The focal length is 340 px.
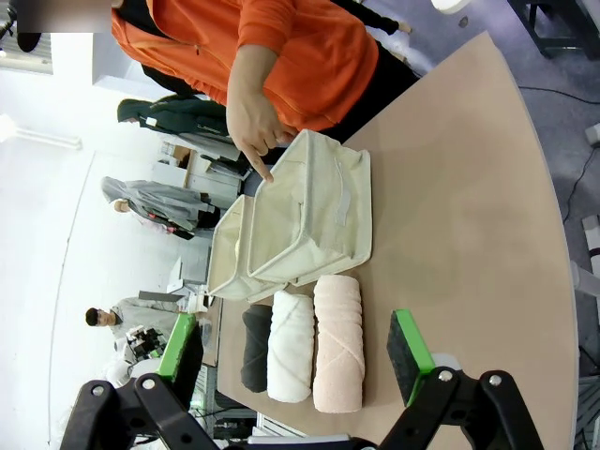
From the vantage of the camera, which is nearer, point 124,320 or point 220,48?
point 220,48

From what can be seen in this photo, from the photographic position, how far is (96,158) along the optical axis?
457.7 centimetres

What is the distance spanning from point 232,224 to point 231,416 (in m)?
1.713

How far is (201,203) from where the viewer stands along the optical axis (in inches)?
122.78

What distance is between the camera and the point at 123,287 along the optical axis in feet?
14.950

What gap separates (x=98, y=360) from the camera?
4.122 metres

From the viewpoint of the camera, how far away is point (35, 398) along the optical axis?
3305 millimetres

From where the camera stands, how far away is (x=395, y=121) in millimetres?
565

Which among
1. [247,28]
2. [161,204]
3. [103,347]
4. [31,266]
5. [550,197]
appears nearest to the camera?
[550,197]

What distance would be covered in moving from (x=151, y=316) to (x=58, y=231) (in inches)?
91.15

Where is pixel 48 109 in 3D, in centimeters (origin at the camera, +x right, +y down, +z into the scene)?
(-355.6, -172.7, 363.0)

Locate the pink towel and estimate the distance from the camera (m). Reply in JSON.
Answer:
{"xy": [337, 342], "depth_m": 0.490}

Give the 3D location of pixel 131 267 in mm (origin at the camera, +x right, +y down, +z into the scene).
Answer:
(-2541, 533, 4670)

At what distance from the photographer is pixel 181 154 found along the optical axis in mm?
4924

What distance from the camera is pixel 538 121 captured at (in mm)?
1073

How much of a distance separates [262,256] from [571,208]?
1047 millimetres

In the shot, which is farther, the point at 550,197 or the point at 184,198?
the point at 184,198

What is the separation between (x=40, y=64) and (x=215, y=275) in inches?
170.35
